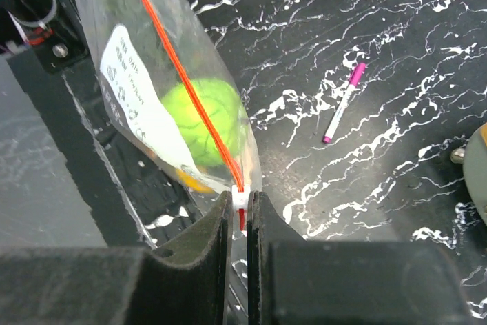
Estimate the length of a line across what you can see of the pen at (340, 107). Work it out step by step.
Real size: about 14.0 cm
Endpoints: (325, 142), (362, 62)
Size in pixels = sqrt((362 - 325)^2 + (142 - 62)^2) = 88 px
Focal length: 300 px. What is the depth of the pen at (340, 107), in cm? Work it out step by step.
Distance = focal length * real size / size in pixels = 300 * 14.0 / 88 = 47.7 cm
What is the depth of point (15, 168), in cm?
42.4
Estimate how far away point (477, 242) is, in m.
0.442
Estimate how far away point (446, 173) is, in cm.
45.6
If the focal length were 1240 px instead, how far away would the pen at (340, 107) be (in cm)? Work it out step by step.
Distance = focal length * real size / size in pixels = 1240 * 14.0 / 88 = 197.3 cm
